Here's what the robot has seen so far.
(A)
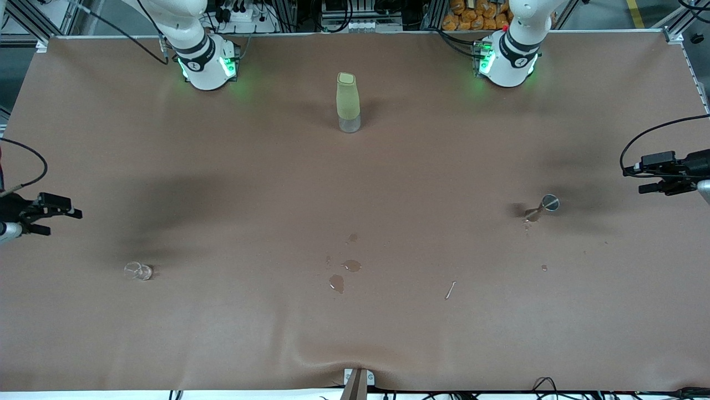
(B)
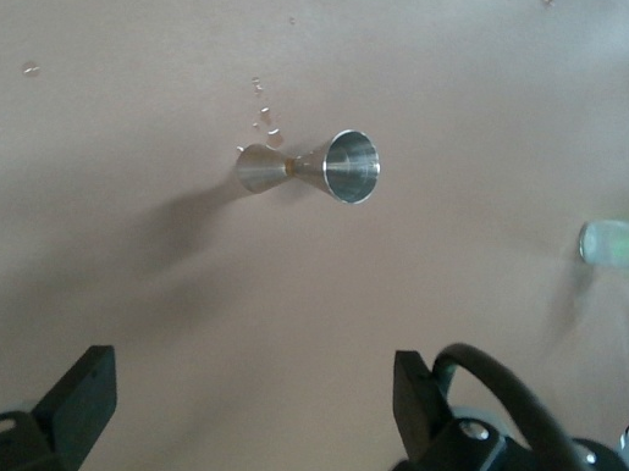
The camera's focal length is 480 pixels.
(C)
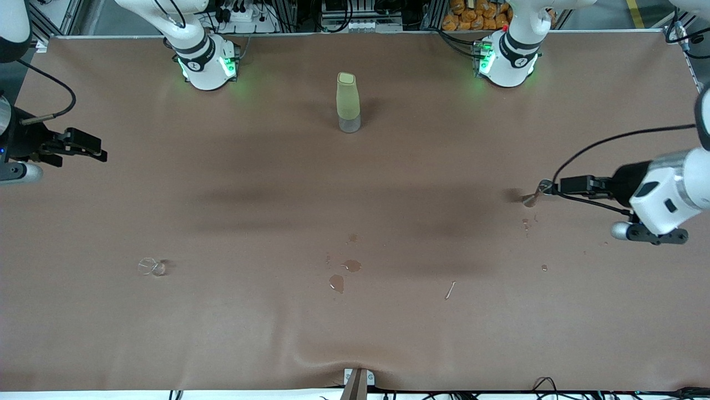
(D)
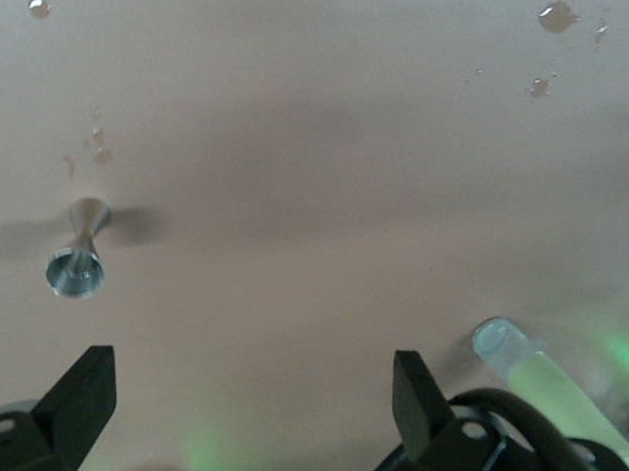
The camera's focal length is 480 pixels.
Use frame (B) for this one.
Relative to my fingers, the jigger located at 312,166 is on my right.
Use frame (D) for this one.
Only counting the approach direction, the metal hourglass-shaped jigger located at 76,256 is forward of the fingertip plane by 23 cm.
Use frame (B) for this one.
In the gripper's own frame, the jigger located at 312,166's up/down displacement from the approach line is 7 cm up.
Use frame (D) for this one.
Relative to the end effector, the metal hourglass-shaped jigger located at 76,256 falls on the left.
